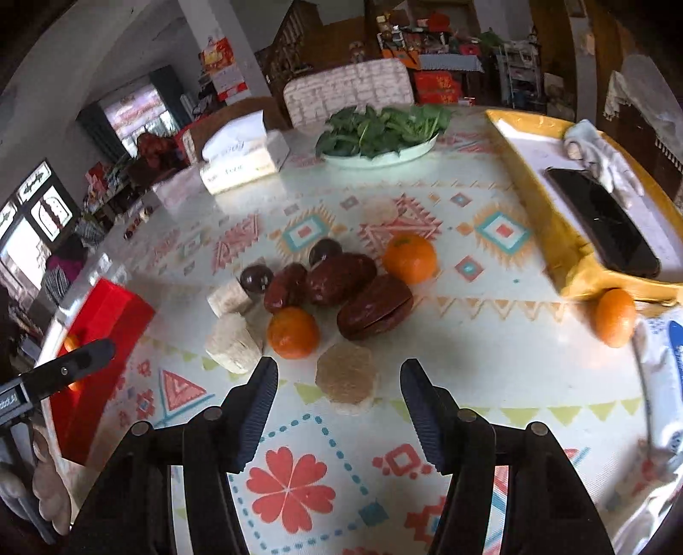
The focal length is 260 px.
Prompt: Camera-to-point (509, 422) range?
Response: 4.1 inches.

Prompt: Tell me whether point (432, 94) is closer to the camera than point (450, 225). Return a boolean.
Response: False

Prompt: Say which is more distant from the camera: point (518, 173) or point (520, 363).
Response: Point (518, 173).

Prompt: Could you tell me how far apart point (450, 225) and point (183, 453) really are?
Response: 8.9 inches.

